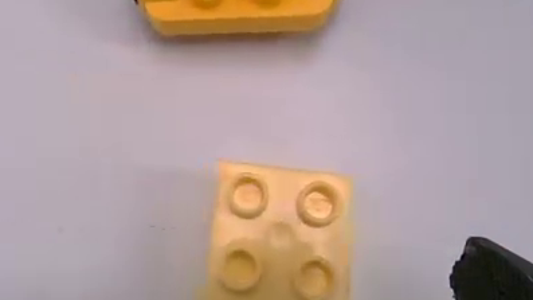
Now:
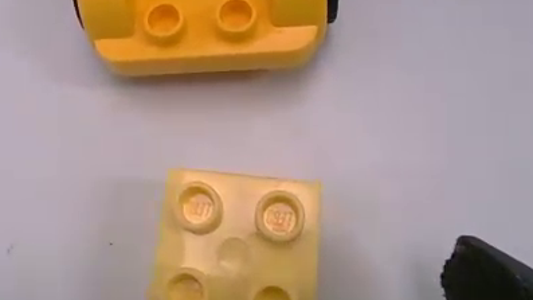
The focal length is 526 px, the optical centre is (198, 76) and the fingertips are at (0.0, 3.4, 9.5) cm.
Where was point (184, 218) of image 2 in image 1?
[236, 204]
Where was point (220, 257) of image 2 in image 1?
[268, 238]
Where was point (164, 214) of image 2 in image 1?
[218, 201]
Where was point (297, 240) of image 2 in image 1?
[333, 223]
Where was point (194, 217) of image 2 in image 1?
[244, 203]
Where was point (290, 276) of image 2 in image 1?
[328, 254]
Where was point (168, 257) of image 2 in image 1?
[223, 237]
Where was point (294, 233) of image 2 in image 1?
[331, 217]
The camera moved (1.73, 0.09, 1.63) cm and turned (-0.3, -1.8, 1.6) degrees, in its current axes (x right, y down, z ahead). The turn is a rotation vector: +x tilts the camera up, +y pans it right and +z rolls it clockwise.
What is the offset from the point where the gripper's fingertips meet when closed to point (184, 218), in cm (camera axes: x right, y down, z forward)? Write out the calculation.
Same point in image 1: (236, 204)
Lens distortion: small
With the camera's turn undone = (236, 204) rotated by (0.3, 1.8, -1.6) degrees = (256, 200)
Disparity in x = 256 − 184 = 72 px
Pixels from centre = 256 − 198 = 58 px
Depth = (focal length × move right − pixels from centre × move ahead) ÷ disparity = (526 × 1.73 − 58 × 1.63) ÷ 72 = (909.98 − 94.54) ÷ 72 = 815.44 ÷ 72 = 11.3 cm
Right of the camera = (x − centre x) × depth ÷ focal length = (184 − 198) × 11.3 ÷ 526 = -0.3 cm
Down from the camera = (y − centre y) × depth ÷ focal length = (218 − 76) × 11.3 ÷ 526 = 3.1 cm
Offset = (right, down, depth) − fingertips = (-0.3, 3.1, 11.3) − (0.0, 3.4, 9.5) = (-0.3, -0.3, 1.8) cm
If I closed now, would that point be between the fingertips? no
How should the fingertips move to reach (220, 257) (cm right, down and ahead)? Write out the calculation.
Same point in image 1: (268, 238)
Lens distortion: small
With the camera's turn undone = (268, 238) rotated by (0.3, 1.8, -1.6) degrees = (289, 234)
Disparity in x = 289 − 220 = 69 px
Pixels from centre = 289 − 198 = 91 px
Depth = (focal length × move right − pixels from centre × move ahead) ÷ disparity = (526 × 1.73 − 91 × 1.63) ÷ 69 = (909.98 − 148.33) ÷ 69 = 761.65 ÷ 69 = 11.0 cm
Right of the camera = (x − centre x) × depth ÷ focal length = (220 − 198) × 11.0 ÷ 526 = 0.5 cm
Down from the camera = (y − centre y) × depth ÷ focal length = (257 − 76) × 11.0 ÷ 526 = 3.8 cm
Offset = (right, down, depth) − fingertips = (0.5, 3.8, 11.0) − (0.0, 3.4, 9.5) = (0.5, 0.4, 1.5) cm
If I closed now, would that point be between the fingertips? maybe
